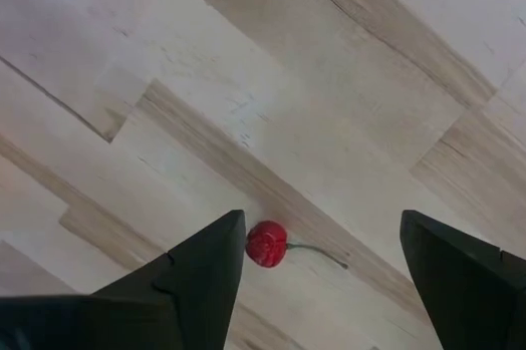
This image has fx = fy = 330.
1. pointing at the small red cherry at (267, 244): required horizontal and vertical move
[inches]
Move 1.1 inches left and 1.4 inches down to align with the small red cherry at (267, 244).
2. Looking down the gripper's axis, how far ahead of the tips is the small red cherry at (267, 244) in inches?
Approx. 1.6 inches.
